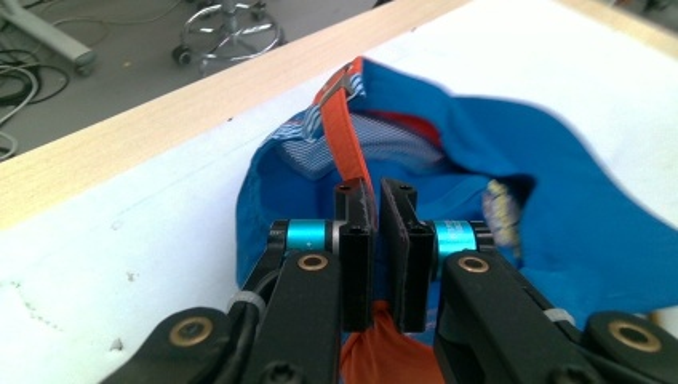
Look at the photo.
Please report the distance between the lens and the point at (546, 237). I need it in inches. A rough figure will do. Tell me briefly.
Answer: About 8in from the camera.
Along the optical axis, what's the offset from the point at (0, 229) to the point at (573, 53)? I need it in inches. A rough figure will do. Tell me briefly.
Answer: Estimated 6in.
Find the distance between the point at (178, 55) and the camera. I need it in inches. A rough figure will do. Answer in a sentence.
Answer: I'd say 47in.
